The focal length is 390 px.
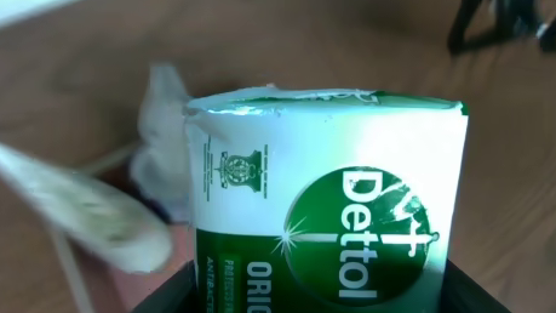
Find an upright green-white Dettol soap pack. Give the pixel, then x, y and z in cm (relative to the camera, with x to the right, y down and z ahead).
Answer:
(330, 238), at (1.0, 1.5, 7.2)

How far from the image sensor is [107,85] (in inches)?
16.87

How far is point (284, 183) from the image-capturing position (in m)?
0.07

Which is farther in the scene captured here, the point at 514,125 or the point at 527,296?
the point at 514,125

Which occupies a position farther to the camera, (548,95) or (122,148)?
(548,95)

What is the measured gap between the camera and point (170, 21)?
467 mm

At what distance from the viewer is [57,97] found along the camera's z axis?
41.9cm

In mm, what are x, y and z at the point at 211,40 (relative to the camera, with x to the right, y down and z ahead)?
(-77, -135, 461)

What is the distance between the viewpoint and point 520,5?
204 mm

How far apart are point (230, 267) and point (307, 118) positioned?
0.03 meters

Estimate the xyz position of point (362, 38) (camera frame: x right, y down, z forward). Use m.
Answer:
(0.106, -0.147, 0.477)

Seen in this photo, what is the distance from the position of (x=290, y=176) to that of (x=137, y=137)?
36.6cm

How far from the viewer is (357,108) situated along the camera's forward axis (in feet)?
0.23

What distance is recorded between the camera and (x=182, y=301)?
0.08 meters

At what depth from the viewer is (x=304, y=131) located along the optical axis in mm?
70

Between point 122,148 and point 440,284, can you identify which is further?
point 122,148

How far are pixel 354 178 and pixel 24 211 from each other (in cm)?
39.0
